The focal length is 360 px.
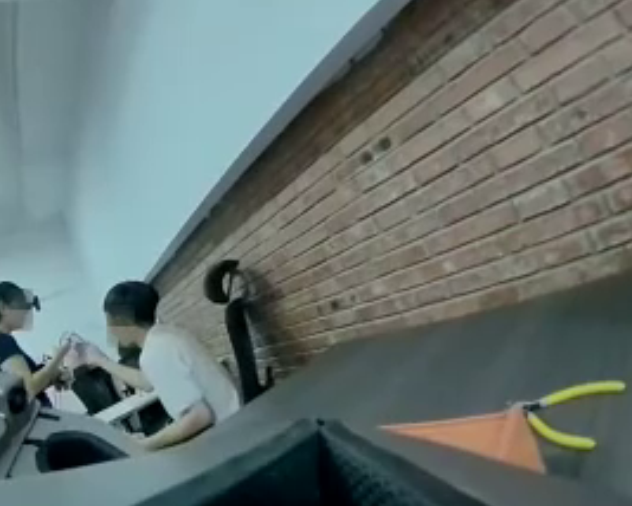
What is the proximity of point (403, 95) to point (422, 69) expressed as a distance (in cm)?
7.7

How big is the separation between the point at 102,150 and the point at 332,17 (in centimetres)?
200.0

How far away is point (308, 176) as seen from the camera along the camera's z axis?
1.087 metres

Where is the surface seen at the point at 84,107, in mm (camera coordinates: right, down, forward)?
(-1657, -1036, 2180)

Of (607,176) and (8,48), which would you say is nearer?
(607,176)

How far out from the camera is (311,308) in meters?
1.280

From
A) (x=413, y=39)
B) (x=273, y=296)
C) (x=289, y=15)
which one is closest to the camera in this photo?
(x=413, y=39)

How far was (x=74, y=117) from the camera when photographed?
2.429 meters

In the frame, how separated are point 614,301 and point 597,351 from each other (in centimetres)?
12.1

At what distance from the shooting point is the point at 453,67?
689mm

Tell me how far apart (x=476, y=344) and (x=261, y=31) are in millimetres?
922

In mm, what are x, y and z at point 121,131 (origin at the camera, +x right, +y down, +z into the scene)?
(-1078, -675, 1782)

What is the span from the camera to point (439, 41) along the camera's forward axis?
0.688 m

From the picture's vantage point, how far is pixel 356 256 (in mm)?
1054

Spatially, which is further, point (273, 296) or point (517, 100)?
point (273, 296)

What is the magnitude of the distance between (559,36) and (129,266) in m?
2.630

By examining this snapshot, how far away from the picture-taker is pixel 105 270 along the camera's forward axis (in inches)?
119.77

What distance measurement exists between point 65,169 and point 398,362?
3871mm

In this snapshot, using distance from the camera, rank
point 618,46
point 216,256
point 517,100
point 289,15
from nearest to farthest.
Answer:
point 618,46
point 517,100
point 289,15
point 216,256

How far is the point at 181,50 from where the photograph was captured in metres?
1.172

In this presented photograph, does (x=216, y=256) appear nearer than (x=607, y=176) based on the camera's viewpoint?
No

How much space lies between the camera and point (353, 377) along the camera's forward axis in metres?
0.679

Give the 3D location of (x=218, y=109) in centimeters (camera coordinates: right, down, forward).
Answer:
(-32.2, -47.5, 111.2)
